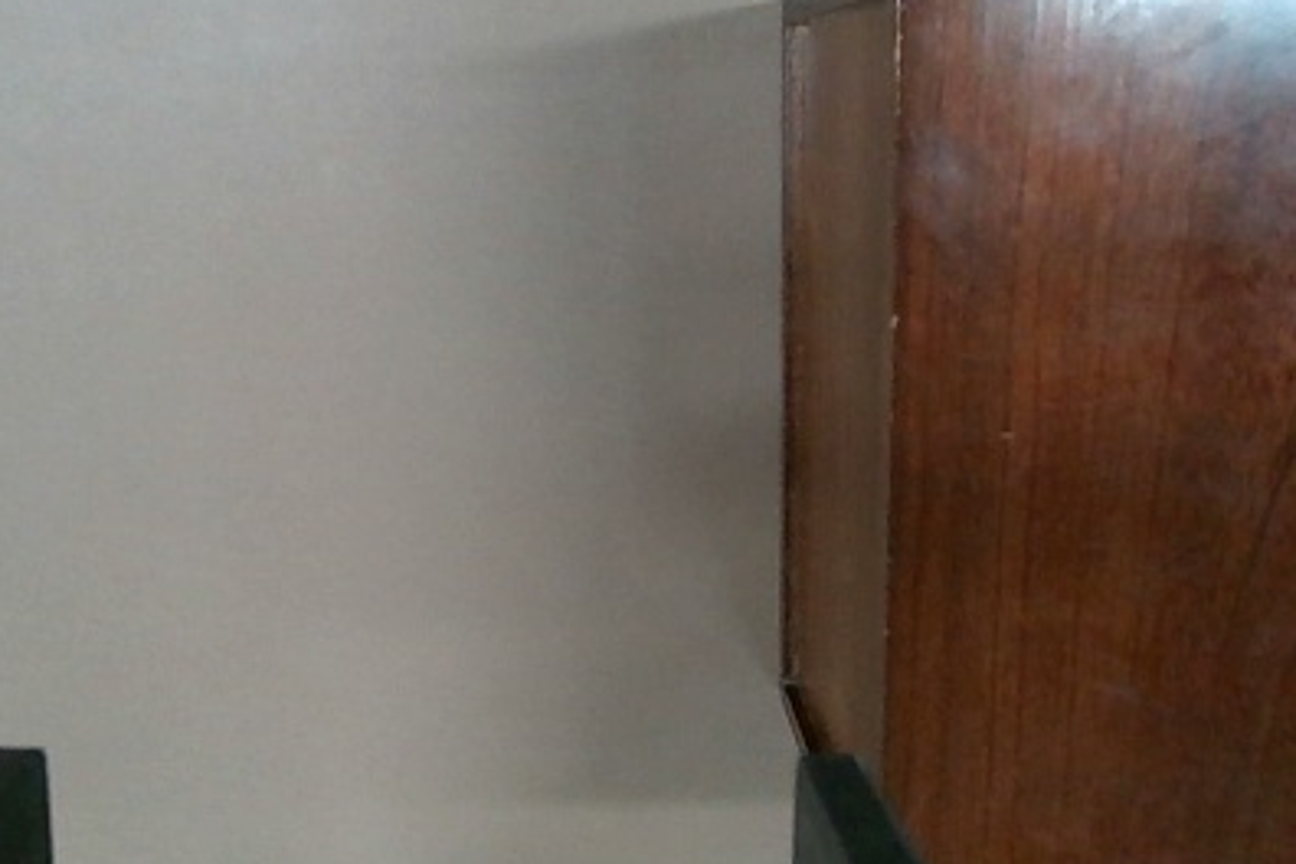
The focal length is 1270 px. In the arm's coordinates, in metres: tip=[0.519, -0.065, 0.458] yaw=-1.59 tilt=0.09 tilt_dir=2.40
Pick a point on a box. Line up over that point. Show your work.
Box: pixel (1179, 430)
Where the gripper would land: (536, 322)
Offset right in the picture ≈ 0.212 m
Offset up in the picture ≈ -0.009 m
Picture right, in the arm's axes = (cos(yaw), sin(yaw)) = (cos(-1.59), sin(-1.59)) = (-0.019, -1.000)
Picture up, in the arm's axes = (-sin(yaw), cos(yaw)) = (1.000, -0.019)
Move = offset right × picture right + offset up × picture up = 0.212 × (-0.019, -1.000) + (-0.009) × (1.000, -0.019) = (-0.013, -0.212) m
Target = tip + move = (0.519, -0.065) + (-0.013, -0.212) = (0.506, -0.277) m
Distance to move = √((-0.013)² + (-0.212)²) = 0.212 m
Lined up to begin with (within 0.02 m)? 0.212 ≥ 0.02, so no
